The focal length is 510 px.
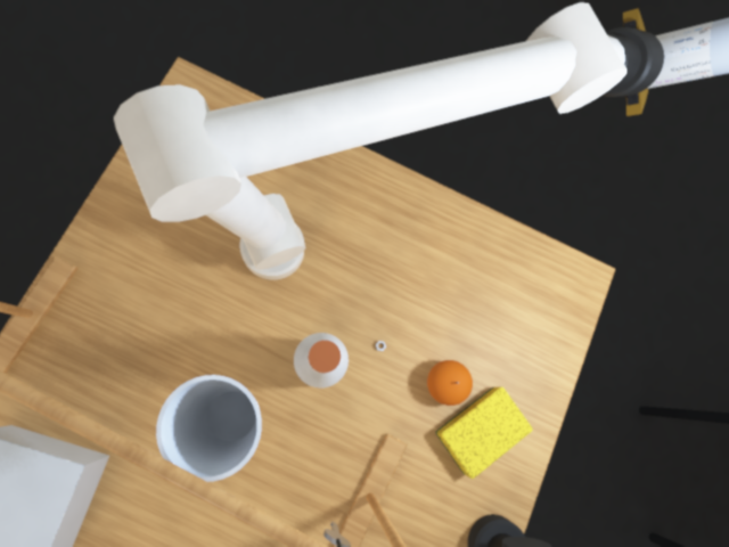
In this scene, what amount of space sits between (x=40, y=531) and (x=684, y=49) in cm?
90.3

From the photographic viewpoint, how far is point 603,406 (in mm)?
1637

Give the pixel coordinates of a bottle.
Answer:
[320, 360]

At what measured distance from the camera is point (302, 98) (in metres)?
0.374

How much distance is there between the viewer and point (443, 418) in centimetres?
69.5

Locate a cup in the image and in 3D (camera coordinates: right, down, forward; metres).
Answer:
[210,426], at (-0.136, 0.135, 0.443)

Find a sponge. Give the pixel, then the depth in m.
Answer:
[484,431], 0.667 m

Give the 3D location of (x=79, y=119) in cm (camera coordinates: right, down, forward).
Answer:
(-92.1, -49.8, 162.3)

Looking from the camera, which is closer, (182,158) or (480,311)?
(182,158)

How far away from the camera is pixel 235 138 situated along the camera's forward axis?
0.352 meters

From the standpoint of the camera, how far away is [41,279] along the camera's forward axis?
25.88 inches

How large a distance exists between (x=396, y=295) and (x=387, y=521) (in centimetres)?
30.2

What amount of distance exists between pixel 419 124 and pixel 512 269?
1.293 feet

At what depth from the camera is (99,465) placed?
24.03 inches

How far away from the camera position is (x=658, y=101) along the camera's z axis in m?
1.903

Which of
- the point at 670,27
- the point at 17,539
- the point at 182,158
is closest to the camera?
the point at 182,158

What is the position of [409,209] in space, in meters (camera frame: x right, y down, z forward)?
(0.067, -0.096, 0.752)

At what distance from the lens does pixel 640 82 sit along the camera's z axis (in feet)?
1.843

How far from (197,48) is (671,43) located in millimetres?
1542

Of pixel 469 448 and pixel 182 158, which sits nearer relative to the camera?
pixel 182 158
